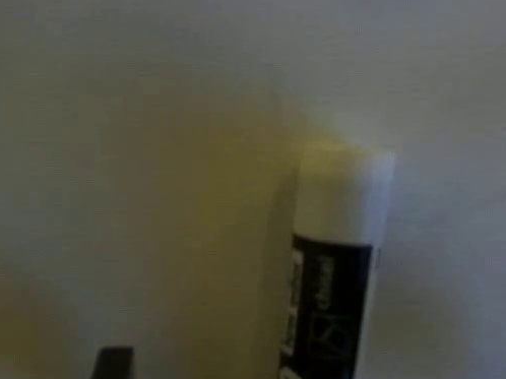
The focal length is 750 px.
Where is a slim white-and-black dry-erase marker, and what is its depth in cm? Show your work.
Position in the image: (342, 192)
Opposite edges: (284, 335), (359, 346)
Apparent span = sqrt((359 - 284)^2 + (346 - 335)^2) = 76 px
True span ≈ 1.5 cm
Distance = focal length * true span / apparent span = 750 * 1.5 / 76 = 14.8 cm
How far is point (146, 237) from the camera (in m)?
0.163
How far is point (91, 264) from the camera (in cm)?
16.4
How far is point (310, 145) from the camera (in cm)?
16.0
